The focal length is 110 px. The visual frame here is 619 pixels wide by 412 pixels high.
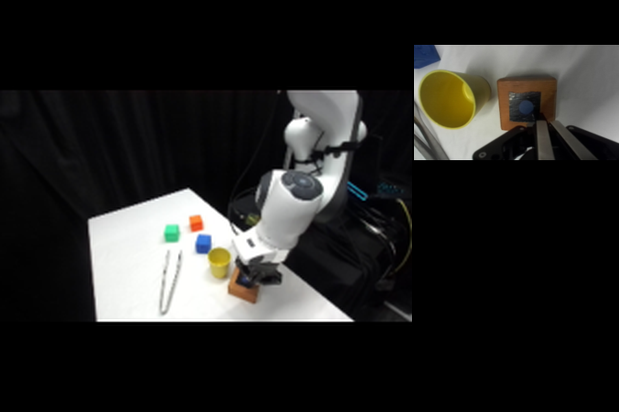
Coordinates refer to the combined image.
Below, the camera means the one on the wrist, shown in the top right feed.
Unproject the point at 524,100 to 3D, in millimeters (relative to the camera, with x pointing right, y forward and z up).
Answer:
(11, 162, 5)

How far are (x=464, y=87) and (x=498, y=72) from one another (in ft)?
0.232

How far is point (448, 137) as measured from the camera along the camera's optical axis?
9.87 inches

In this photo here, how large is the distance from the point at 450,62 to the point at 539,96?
17.5cm

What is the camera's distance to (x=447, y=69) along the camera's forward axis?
20.8 centimetres

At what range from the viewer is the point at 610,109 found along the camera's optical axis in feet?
0.608

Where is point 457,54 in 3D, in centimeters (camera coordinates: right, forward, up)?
(-10.6, 19.8, 8.9)

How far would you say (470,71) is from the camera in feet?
0.665

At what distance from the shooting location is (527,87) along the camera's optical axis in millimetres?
156

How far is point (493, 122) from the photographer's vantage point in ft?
0.734

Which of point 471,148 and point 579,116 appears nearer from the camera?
point 579,116

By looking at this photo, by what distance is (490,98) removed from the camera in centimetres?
21.1

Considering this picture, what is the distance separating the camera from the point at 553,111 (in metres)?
0.162

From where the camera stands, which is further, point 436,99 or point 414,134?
point 414,134

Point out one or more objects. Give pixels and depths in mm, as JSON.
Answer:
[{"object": "block", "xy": [527, 107], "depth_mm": 164}]

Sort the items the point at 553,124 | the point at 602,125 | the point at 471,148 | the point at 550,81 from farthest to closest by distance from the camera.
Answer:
the point at 471,148 > the point at 602,125 > the point at 550,81 > the point at 553,124

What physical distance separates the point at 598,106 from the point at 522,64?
5.77 inches

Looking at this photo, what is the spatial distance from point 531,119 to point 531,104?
0.025 meters
